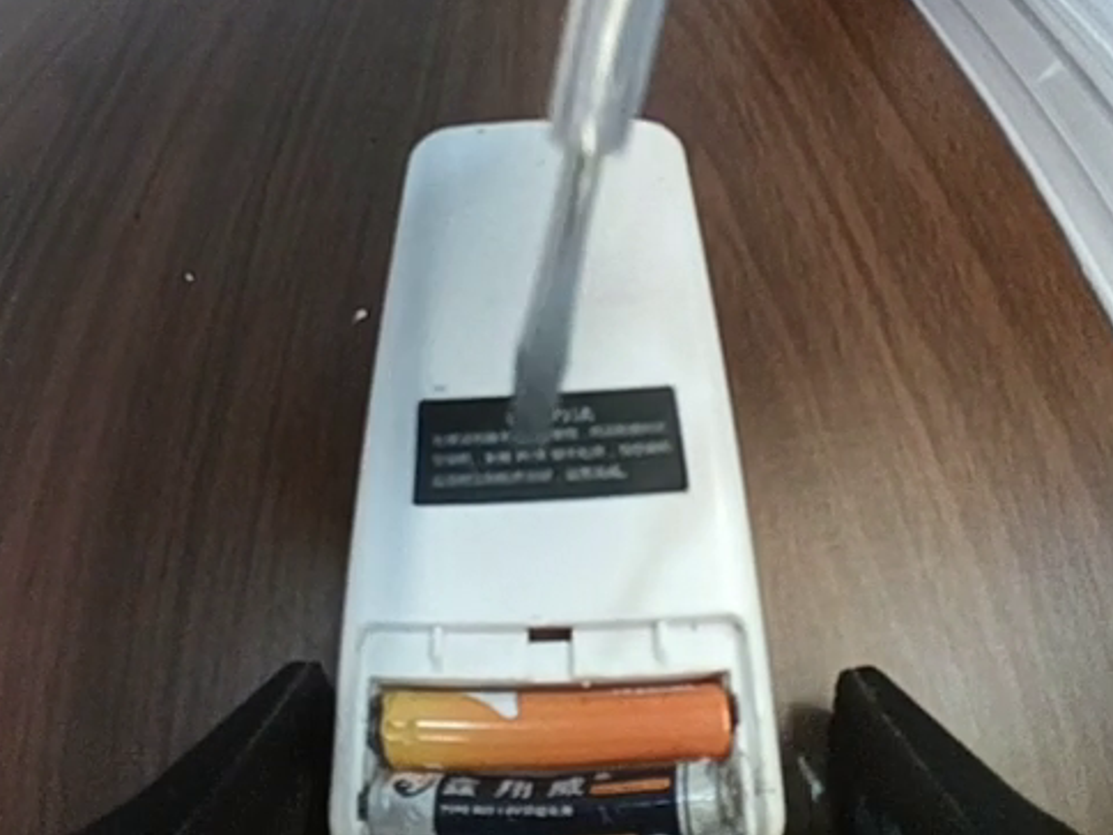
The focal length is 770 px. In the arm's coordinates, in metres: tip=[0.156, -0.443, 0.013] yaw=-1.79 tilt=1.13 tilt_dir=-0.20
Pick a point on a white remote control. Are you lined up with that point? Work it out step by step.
White remote control: pixel (628, 293)
Spot straight below the gripper: (581, 710)
Offset right in the picture ≈ 0.007 m
Offset up in the picture ≈ 0.060 m
Picture right, in the arm's axes = (cos(yaw), sin(yaw)) = (cos(-1.79), sin(-1.79)) = (-0.217, -0.976)
Picture up, in the arm's axes = (-sin(yaw), cos(yaw)) = (0.976, -0.217)
Move = offset right · picture right + offset up · picture up = 0.007 · (-0.217, -0.976) + 0.060 · (0.976, -0.217) = (0.057, -0.020) m
New position = tip + move = (0.156, -0.443) + (0.057, -0.020) = (0.213, -0.463) m
Distance to move = √(0.057² + (-0.020)²) = 0.060 m
Lined up (within 0.02 m)? 0.060 ≥ 0.02, so no
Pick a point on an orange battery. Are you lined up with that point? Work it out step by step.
Orange battery: pixel (555, 728)
Spot straight below the gripper: (581, 710)
Offset right in the picture ≈ -0.003 m
Offset up in the picture ≈ -0.004 m
Picture right, in the arm's axes = (cos(yaw), sin(yaw)) = (cos(-1.79), sin(-1.79)) = (-0.217, -0.976)
Picture up, in the arm's axes = (-sin(yaw), cos(yaw)) = (0.976, -0.217)
Move = offset right · picture right + offset up · picture up = -0.003 · (-0.217, -0.976) + (-0.004) · (0.976, -0.217) = (-0.003, 0.004) m
New position = tip + move = (0.156, -0.443) + (-0.003, 0.004) = (0.153, -0.439) m
Distance to move = √((-0.003)² + 0.004²) = 0.005 m
Lined up (within 0.02 m)? 0.005 < 0.02, so yes
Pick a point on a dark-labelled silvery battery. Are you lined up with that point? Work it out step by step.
Dark-labelled silvery battery: pixel (550, 801)
Spot straight below the gripper: (581, 710)
Offset right in the picture ≈ -0.003 m
Offset up in the picture ≈ -0.013 m
Picture right, in the arm's axes = (cos(yaw), sin(yaw)) = (cos(-1.79), sin(-1.79)) = (-0.217, -0.976)
Picture up, in the arm's axes = (-sin(yaw), cos(yaw)) = (0.976, -0.217)
Move = offset right · picture right + offset up · picture up = -0.003 · (-0.217, -0.976) + (-0.013) · (0.976, -0.217) = (-0.012, 0.006) m
New position = tip + move = (0.156, -0.443) + (-0.012, 0.006) = (0.144, -0.437) m
Distance to move = √((-0.012)² + 0.006²) = 0.013 m
Lined up (within 0.02 m)? 0.013 < 0.02, so yes
